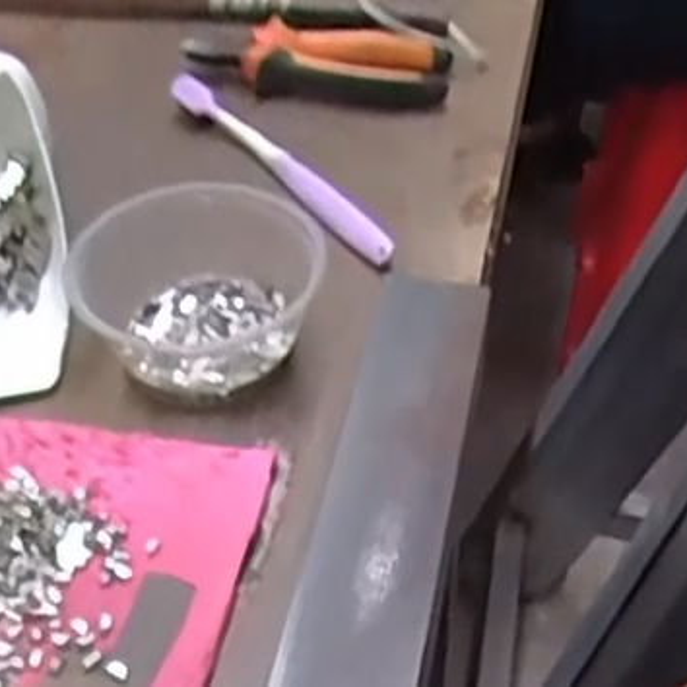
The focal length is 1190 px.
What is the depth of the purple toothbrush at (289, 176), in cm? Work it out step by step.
Opposite edges: (174, 77), (392, 259)
Physical size across the line of sight ≈ 14.7 cm
Size in pixels = √((392 − 174)² + (259 − 77)²) = 284 px
Distance from the camera = focal length × physical size ÷ size in pixels = 1190 × 14.7 ÷ 284 = 61.6 cm
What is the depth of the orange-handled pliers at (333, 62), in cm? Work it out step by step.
Opposite edges: (183, 48), (447, 75)
Physical size across the line of sight ≈ 15.2 cm
Size in pixels = √((447 − 183)² + (75 − 48)²) = 265 px
Distance from the camera = focal length × physical size ÷ size in pixels = 1190 × 15.2 ÷ 265 = 68.3 cm
